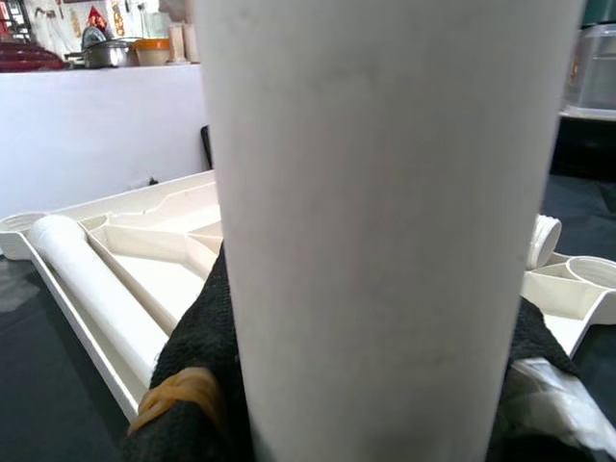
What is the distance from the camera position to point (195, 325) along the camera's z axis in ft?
0.214

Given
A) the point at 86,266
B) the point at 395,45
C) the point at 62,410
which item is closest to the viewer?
the point at 395,45

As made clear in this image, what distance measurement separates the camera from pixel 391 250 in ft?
0.169

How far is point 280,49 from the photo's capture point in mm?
48

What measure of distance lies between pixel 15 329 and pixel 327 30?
38.4 centimetres

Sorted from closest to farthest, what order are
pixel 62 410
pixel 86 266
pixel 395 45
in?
pixel 395 45 < pixel 62 410 < pixel 86 266

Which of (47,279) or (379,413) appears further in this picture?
(47,279)

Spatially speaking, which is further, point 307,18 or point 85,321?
point 85,321

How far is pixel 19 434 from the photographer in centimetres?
23.3

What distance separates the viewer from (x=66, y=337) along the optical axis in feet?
1.022

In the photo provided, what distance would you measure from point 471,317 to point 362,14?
43 mm

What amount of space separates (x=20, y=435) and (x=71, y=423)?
2.7 cm

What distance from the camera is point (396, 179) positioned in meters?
0.049

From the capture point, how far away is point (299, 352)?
0.059 m

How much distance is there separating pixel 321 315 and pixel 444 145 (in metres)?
0.028

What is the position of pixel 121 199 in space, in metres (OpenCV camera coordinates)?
(-0.229, -0.033, 0.475)

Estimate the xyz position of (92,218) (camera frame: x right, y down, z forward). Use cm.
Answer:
(-24.5, -0.9, 44.0)

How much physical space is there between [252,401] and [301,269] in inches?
0.92

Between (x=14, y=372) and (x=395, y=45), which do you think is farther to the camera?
(x=14, y=372)

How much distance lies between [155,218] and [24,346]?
20.2 cm

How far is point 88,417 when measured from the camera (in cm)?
24.2

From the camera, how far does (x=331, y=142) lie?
0.049 meters

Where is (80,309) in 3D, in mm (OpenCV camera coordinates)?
(-188, 68, 319)
